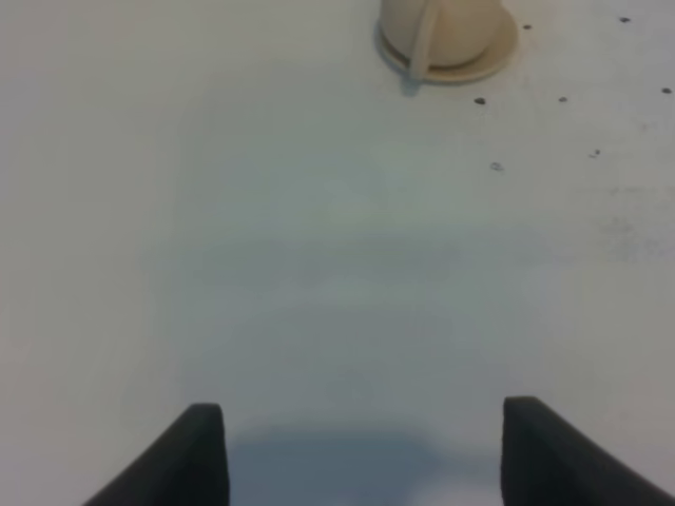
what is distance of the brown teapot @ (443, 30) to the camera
17.8 inches

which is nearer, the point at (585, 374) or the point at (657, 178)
the point at (585, 374)

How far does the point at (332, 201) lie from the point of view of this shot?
16.8 inches

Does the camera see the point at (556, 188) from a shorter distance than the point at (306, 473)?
nope

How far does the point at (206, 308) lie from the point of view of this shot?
15.0 inches

